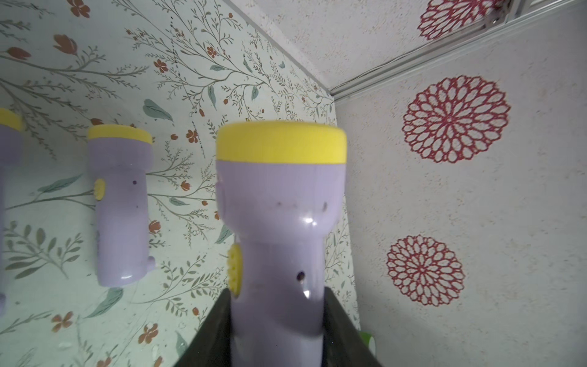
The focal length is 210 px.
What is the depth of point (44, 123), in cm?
16.1
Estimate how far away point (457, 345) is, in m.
0.505
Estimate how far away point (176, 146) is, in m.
0.239
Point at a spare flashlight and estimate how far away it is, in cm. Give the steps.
Position in the image: (120, 206)
Endpoints: (119, 125), (125, 285)
Apparent size = √((125 − 119)² + (285 − 125)²) = 160 px
Real size ≈ 11.8 cm
Depth = focal length × real size ÷ apparent size = 210 × 11.8 ÷ 160 = 15.5 cm
